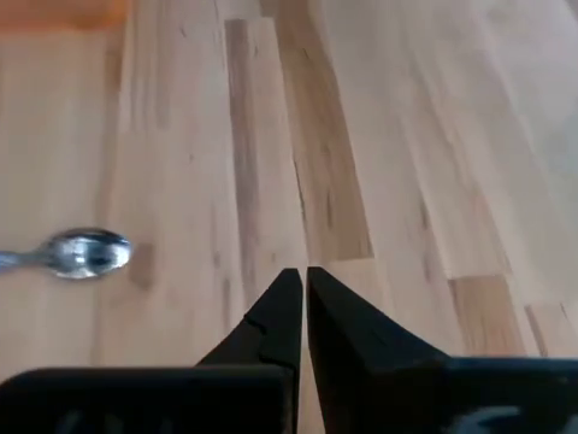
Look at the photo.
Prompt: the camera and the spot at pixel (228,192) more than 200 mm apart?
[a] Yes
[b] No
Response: [a]

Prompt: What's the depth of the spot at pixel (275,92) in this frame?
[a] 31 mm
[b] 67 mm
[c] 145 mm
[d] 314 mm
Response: [d]

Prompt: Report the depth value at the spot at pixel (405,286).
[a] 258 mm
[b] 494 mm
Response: [a]

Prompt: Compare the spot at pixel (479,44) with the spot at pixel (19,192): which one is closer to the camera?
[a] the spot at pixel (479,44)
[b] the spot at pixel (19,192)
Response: [b]

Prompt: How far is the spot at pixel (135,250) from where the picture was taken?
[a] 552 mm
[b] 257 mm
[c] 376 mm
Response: [b]

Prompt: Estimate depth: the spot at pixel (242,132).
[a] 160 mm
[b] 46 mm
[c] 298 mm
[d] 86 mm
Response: [c]

